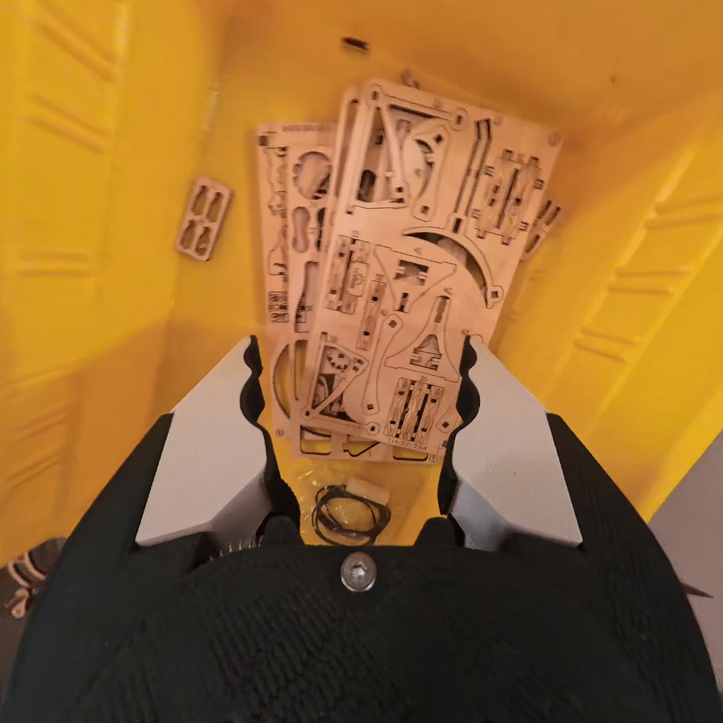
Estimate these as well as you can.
distance camera to the stacked wooden part sheets at column 411, row 273	15 cm
depth order pixel column 345, row 554 vs pixel column 315, row 89 - farther	pixel column 315, row 89
camera depth of the yellow bin at column 98, row 273	13 cm
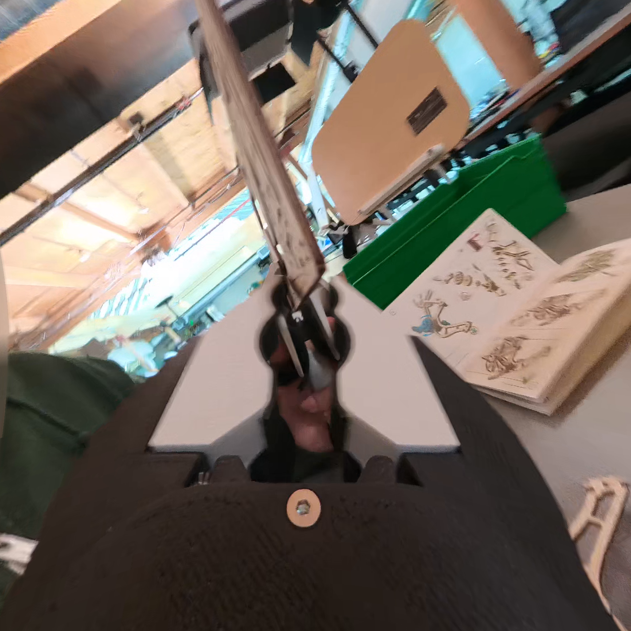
distance camera to the open instruction booklet at column 524, row 311	27 cm
depth order pixel column 406, row 270 vs pixel column 369, row 152 - farther	pixel column 369, row 152
camera depth of pixel column 528, row 58	213 cm
